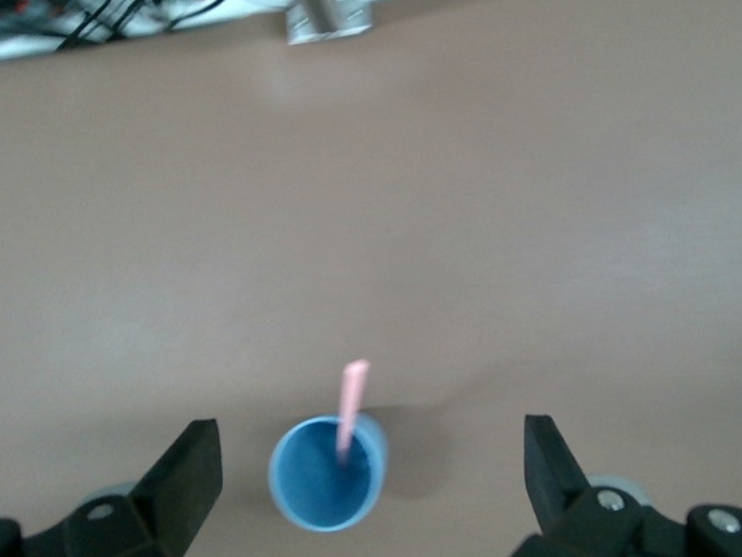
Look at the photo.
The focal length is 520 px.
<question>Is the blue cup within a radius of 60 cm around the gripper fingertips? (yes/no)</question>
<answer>yes</answer>
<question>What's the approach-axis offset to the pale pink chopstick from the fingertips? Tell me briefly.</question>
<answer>The axial distance from the jaws to the pale pink chopstick is 21.3 cm.</answer>
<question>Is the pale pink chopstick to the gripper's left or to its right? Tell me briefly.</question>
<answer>From the hand's current position, the pale pink chopstick is to the left.</answer>
